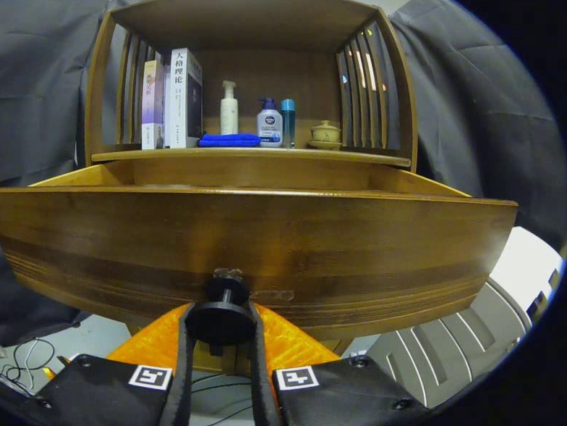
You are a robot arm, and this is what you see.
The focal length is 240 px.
Q1. Estimate the distance from the camera to the small bottle at <269, 124>.
A1. That's 521 mm.

Q2. What's the distance to the wooden drawer at <251, 240> from the camera position?
A2. Roughly 131 mm from the viewpoint.

Q3. From where the camera stands, is the small lidded pot at <325, 135> or the spot at <277, 335> closer?
A3. Closer: the spot at <277, 335>

Q4. Range to the white pump bottle at <229, 109>?
A4. 515 mm or so.

Q5. Camera-to-spot at <241, 44> range?
A5. It's 518 mm away.

